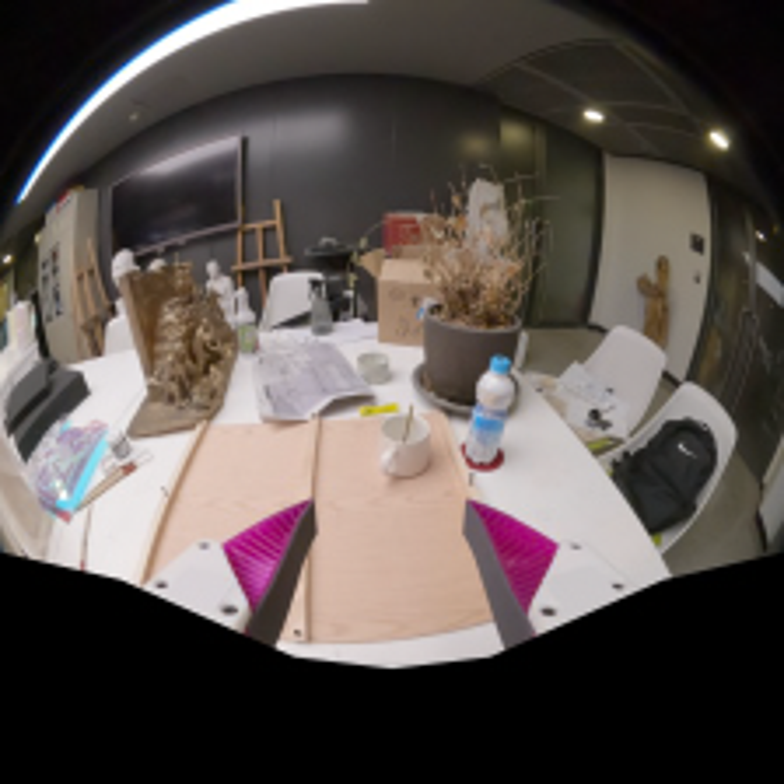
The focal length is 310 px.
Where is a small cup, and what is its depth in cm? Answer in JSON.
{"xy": [397, 460], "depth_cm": 50.0}
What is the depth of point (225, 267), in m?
2.206
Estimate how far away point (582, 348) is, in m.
3.026
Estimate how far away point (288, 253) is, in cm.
231.5
